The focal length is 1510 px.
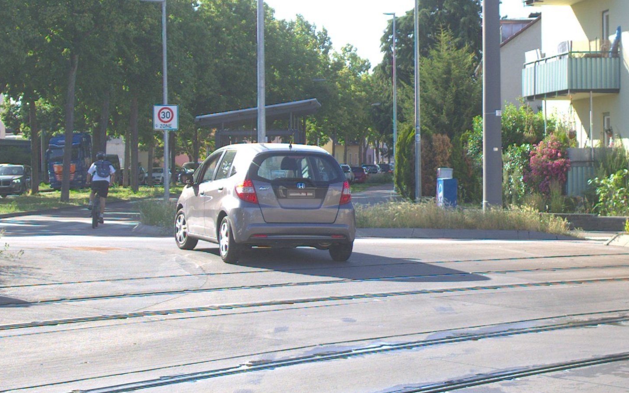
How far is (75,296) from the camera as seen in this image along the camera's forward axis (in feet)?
50.1

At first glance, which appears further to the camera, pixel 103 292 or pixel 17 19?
pixel 17 19

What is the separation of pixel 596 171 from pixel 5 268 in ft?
79.8

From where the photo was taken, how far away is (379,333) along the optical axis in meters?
12.4

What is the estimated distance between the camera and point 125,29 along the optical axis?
168ft

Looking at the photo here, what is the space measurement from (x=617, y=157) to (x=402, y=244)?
691 inches

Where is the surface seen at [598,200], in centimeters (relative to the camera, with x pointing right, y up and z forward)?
(678, -9, 3602)

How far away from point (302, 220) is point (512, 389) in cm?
895

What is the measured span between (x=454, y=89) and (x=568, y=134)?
111 feet

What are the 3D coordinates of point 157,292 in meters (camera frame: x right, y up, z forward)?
(-1.63, -0.99, 15.68)

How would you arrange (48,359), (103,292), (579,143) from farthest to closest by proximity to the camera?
(579,143) → (103,292) → (48,359)

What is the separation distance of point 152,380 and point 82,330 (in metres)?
2.83

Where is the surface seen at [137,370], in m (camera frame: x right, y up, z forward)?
(-1.22, -1.19, 10.43)

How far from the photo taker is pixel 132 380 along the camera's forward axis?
995 cm

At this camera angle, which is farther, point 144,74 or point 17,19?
point 144,74

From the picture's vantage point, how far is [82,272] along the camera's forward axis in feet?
57.4

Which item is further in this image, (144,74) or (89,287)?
(144,74)

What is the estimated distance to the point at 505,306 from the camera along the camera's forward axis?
1455 centimetres

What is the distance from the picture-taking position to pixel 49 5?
170 feet

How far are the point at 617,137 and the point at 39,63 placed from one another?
841 inches

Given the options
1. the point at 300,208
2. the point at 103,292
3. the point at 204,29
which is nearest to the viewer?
the point at 103,292

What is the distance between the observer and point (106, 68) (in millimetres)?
56601

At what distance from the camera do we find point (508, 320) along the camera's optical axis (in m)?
13.3
